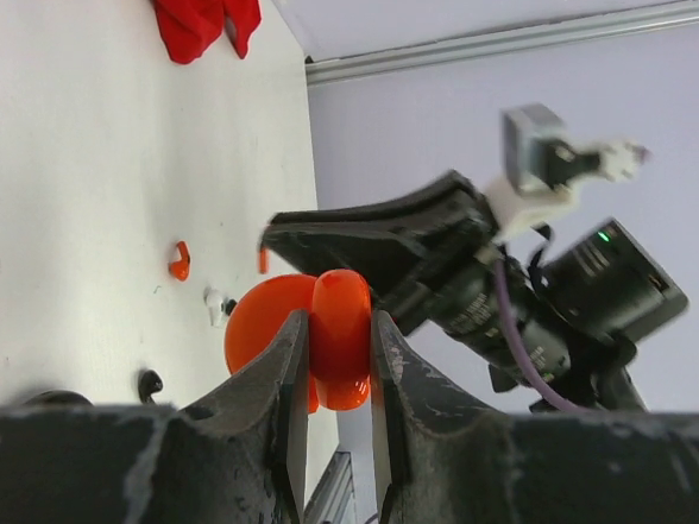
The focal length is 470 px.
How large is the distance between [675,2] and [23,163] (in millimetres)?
956

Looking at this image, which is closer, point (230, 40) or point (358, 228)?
point (358, 228)

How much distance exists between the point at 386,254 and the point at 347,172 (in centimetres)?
63.1

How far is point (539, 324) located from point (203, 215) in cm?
28.3

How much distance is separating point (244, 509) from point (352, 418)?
891 mm

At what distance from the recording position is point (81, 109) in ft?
0.873

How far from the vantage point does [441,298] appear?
26.2cm

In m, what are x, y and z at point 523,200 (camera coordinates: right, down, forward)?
(0.093, -0.033, 0.248)

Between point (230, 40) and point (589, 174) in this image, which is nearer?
point (589, 174)

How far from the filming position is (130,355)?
0.290m

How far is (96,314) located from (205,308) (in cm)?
13.0

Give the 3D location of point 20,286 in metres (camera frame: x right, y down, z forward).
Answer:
(-0.156, 0.012, 0.217)

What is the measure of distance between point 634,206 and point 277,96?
623 millimetres

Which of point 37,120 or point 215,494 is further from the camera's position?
point 37,120

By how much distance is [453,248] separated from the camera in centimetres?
25.3

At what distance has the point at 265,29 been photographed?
2.049 ft

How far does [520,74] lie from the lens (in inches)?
32.19

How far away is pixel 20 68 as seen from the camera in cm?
22.7

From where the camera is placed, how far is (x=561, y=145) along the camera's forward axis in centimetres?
23.0

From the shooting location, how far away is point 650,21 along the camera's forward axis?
2.511 feet

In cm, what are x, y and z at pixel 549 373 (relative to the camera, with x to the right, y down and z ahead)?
(13.0, 7.2, 30.0)

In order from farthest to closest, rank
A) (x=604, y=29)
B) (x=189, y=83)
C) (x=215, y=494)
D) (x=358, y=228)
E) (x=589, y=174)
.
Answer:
(x=604, y=29)
(x=189, y=83)
(x=358, y=228)
(x=589, y=174)
(x=215, y=494)

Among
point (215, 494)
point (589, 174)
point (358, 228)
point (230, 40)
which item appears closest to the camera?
point (215, 494)
